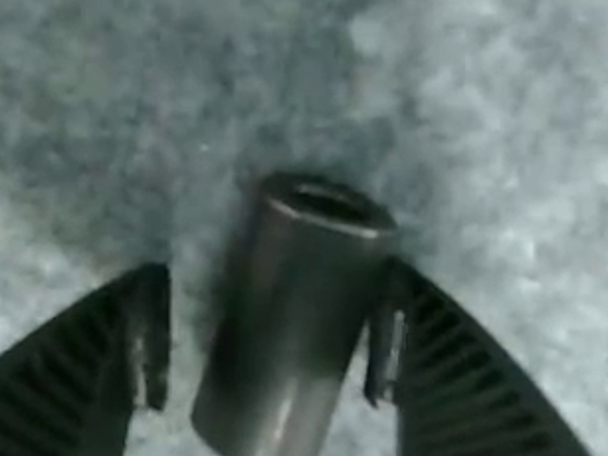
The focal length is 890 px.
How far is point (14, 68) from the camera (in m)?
0.116
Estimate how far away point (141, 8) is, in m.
0.112
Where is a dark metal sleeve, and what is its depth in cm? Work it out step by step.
Location: (292, 314)
Edge pixels: (223, 299), (355, 348)
Apparent size = √((355 − 223)² + (348 − 299)²) = 141 px
Physical size ≈ 1.8 cm
Distance = focal length × physical size / apparent size = 890 × 1.8 / 141 = 11.4 cm
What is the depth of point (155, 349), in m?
0.114
